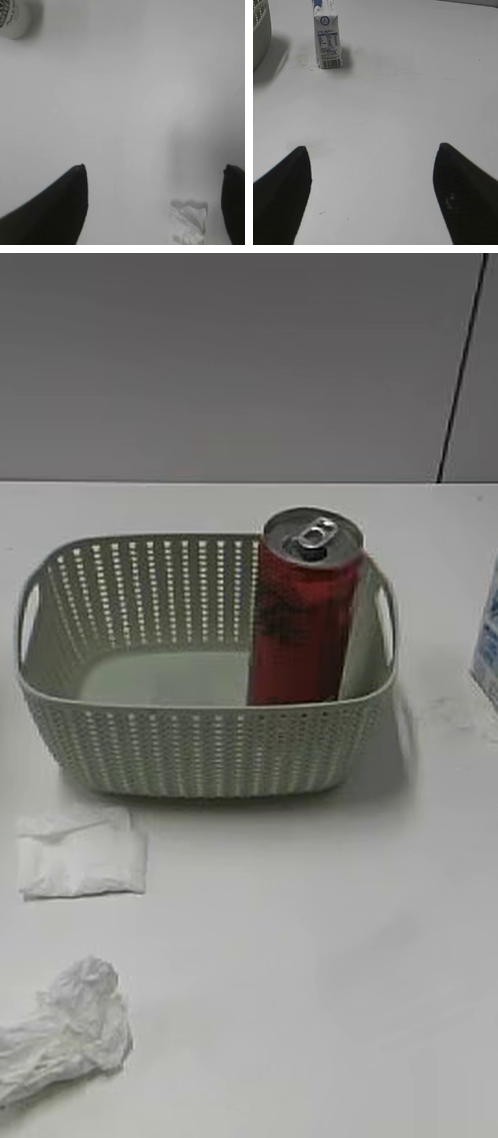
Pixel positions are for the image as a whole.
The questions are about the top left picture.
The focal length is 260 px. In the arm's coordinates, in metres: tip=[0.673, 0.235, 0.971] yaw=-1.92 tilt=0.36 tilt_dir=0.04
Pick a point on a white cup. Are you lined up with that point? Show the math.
White cup: at (7, 15)
Going straight down, the gripper lands at: (175, 137)
Offset right in the image ~ -0.217 m
Offset up in the image ~ 0.155 m
Image right, in the arm's axes = (cos(yaw), sin(yaw)) = (cos(-1.92), sin(-1.92)) = (-0.342, -0.940)
Image up, in the arm's axes = (-sin(yaw), cos(yaw)) = (0.940, -0.342)
Move = offset right * image right + offset up * image up = -0.217 * (-0.342, -0.940) + 0.155 * (0.940, -0.342) = (0.220, 0.151) m
Goal = tip + move = (0.673, 0.235) + (0.220, 0.151) = (0.893, 0.386) m
Distance to move = sqrt(0.220**2 + 0.151**2) = 0.267 m
Lined up (within 0.02 m)? 0.267 >= 0.02, so no
